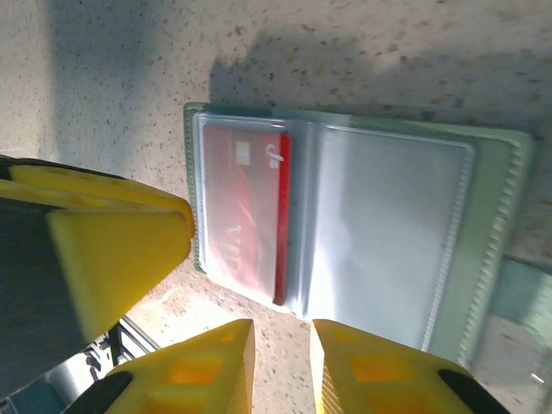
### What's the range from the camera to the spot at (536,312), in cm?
10.8 centimeters

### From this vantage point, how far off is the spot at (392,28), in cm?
11.5 centimeters

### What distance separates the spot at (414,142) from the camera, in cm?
11.4 centimeters

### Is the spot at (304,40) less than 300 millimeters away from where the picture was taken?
yes

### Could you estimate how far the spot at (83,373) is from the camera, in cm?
48.5 centimeters

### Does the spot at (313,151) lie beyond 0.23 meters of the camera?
no

